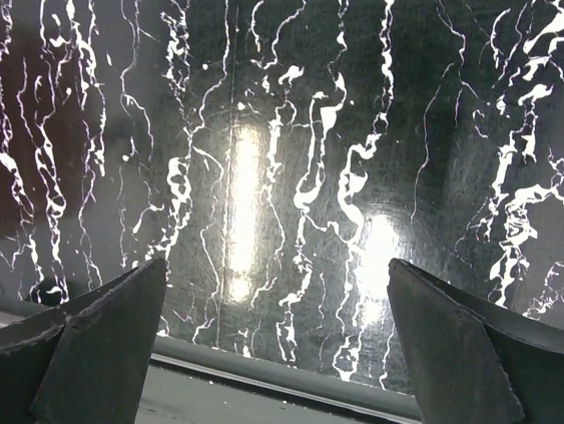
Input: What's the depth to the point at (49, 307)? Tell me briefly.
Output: Somewhere near 18.8 inches.
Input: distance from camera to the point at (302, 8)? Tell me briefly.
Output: Somewhere near 12.8 inches.
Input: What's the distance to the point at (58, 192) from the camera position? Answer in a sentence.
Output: That's 17.0 inches.
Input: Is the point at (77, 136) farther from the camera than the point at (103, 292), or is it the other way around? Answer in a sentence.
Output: The point at (77, 136) sits farther back.
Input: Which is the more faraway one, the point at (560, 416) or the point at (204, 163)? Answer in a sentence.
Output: The point at (204, 163) lies farther out.
